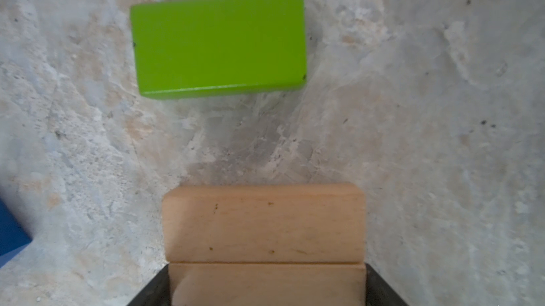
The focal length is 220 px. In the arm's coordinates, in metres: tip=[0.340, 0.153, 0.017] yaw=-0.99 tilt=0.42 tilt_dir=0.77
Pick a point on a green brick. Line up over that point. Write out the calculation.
Green brick: pixel (217, 41)
Going straight down, the gripper lands at: (263, 277)
Offset right in the picture ≈ -0.014 m
Offset up in the picture ≈ 0.086 m
Picture right, in the arm's axes = (cos(yaw), sin(yaw)) = (cos(-0.99), sin(-0.99)) = (0.549, -0.836)
Picture up, in the arm's axes = (-sin(yaw), cos(yaw)) = (0.836, 0.549)
Move = offset right · picture right + offset up · picture up = -0.014 · (0.549, -0.836) + 0.086 · (0.836, 0.549) = (0.064, 0.059) m
Goal = tip + move = (0.340, 0.153) + (0.064, 0.059) = (0.404, 0.212) m
Distance to move = √(0.064² + 0.059²) = 0.087 m
Lined up already (within 0.02 m)? 0.087 ≥ 0.02, so no
